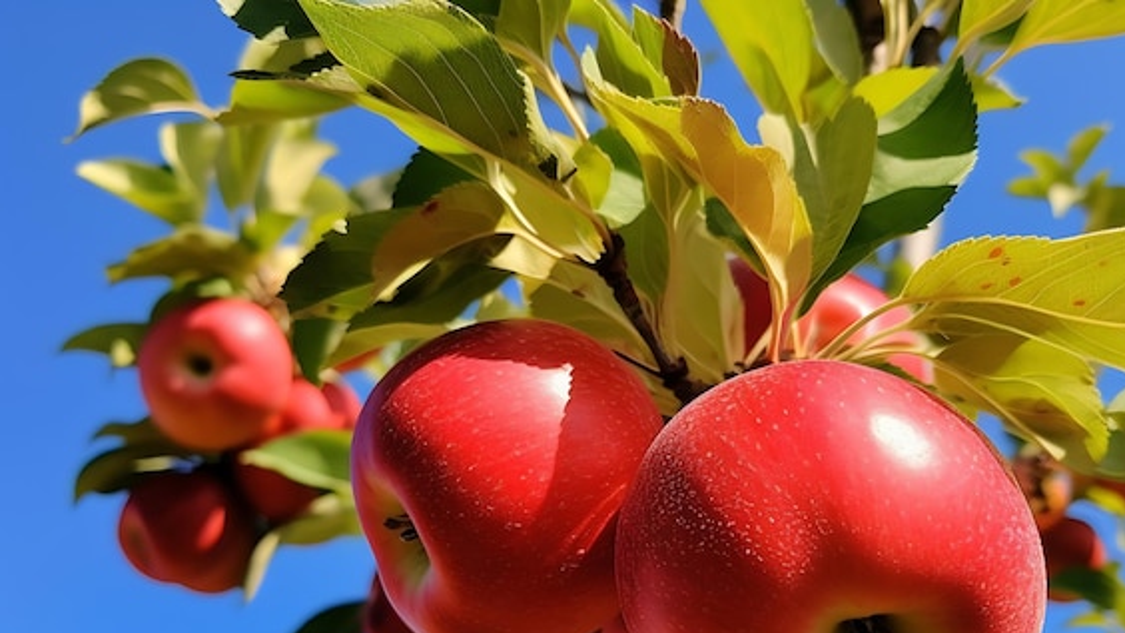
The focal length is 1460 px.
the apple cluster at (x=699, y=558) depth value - 10in
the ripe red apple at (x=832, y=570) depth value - 10in
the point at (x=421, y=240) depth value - 12in
